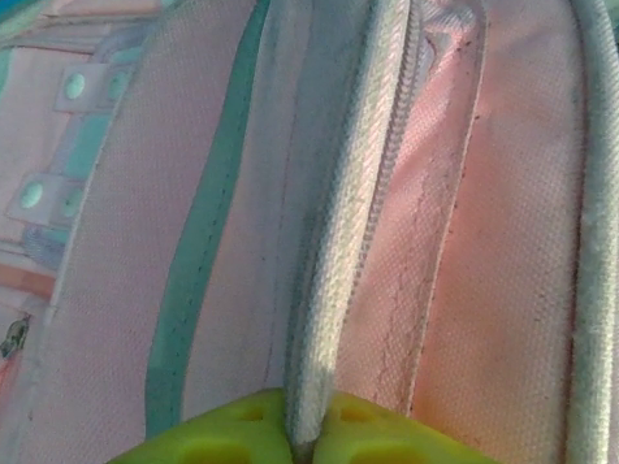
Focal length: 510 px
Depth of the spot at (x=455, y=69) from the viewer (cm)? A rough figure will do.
approx. 12 centimetres

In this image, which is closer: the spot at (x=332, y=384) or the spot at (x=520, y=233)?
the spot at (x=332, y=384)

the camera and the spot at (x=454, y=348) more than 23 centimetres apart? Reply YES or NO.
NO

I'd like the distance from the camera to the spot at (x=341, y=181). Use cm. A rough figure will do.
approx. 8 centimetres

